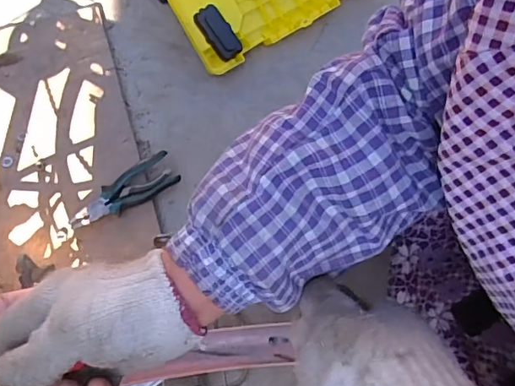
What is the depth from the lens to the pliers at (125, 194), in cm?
83.0
